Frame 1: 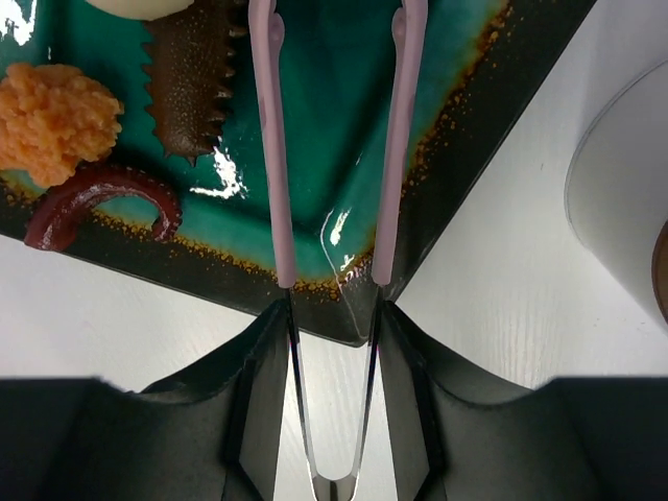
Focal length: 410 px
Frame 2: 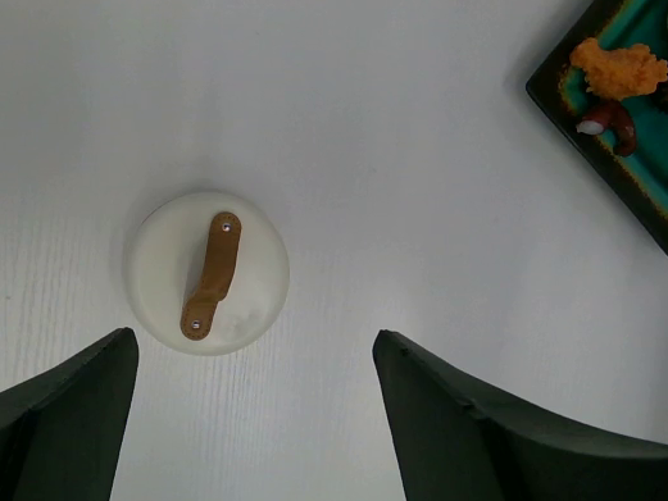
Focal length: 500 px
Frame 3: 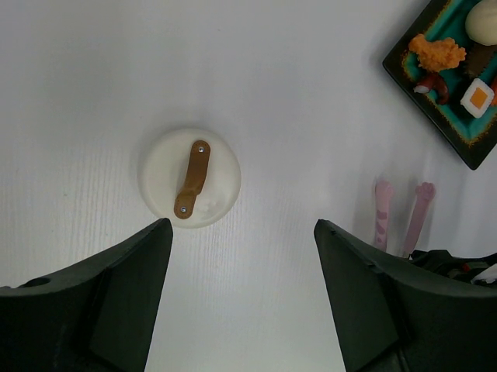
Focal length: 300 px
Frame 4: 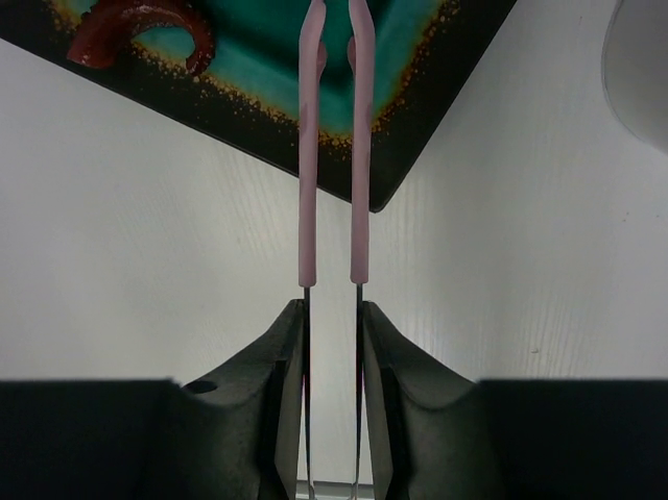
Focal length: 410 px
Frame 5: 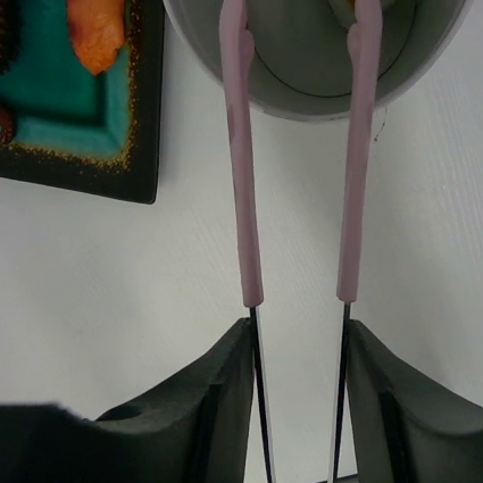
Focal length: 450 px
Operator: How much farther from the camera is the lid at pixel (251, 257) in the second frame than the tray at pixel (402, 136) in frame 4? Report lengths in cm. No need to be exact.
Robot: 13
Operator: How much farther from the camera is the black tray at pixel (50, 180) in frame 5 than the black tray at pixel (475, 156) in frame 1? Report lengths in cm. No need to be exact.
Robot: 16
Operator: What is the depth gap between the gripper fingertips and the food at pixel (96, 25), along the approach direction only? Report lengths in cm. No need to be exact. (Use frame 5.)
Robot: 20
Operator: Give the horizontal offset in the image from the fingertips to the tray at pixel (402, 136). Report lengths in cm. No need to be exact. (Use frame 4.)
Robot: right 3
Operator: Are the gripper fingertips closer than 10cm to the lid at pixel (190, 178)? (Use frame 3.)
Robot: no
